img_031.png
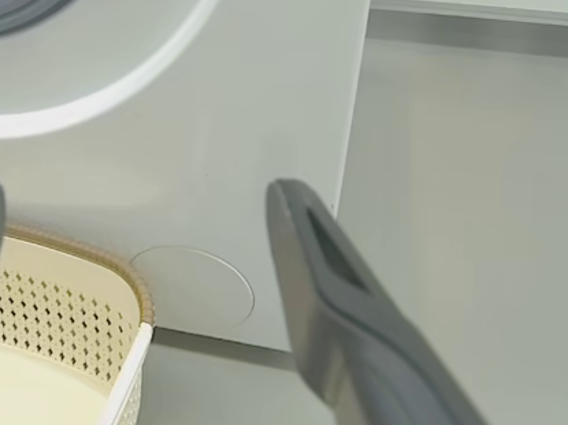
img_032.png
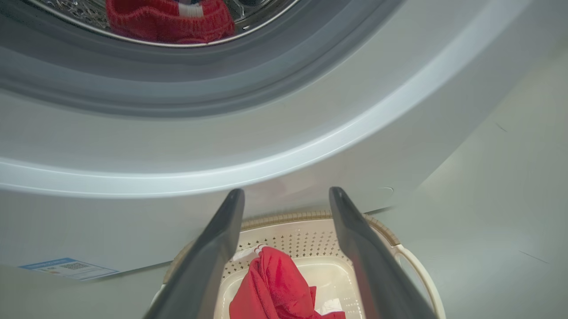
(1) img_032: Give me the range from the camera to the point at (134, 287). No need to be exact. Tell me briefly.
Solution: That's 35 cm.
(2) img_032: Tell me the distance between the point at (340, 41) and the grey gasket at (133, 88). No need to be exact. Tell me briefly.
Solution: I'd say 14 cm.
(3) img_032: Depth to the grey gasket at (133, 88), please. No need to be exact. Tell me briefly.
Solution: Close to 14 cm.
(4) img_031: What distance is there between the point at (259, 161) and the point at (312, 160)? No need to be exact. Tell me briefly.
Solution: My estimate is 3 cm.
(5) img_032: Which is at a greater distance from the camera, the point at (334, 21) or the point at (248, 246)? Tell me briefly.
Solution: The point at (248, 246) lies farther out.
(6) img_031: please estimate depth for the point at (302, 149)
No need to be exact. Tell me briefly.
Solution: I'd estimate 45 cm.
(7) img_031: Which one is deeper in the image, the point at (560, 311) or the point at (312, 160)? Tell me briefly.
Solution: I'd go with the point at (560, 311).
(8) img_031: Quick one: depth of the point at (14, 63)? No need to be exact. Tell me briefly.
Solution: Somewhere near 44 cm.
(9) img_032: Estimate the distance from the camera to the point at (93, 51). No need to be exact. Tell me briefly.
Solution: Around 14 cm.
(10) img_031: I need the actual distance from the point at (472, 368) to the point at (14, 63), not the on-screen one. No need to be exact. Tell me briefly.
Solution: ~46 cm
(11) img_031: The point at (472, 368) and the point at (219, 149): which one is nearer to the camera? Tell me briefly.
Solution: The point at (219, 149), by the look of it.
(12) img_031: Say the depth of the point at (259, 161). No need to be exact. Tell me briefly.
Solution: Approximately 46 cm.
